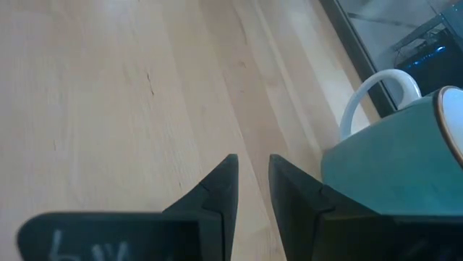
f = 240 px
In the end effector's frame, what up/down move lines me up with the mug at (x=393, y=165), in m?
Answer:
0.034 m down
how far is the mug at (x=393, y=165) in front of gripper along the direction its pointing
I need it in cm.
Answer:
about 6.4 cm
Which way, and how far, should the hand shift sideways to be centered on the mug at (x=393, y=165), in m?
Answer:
0.116 m to the right
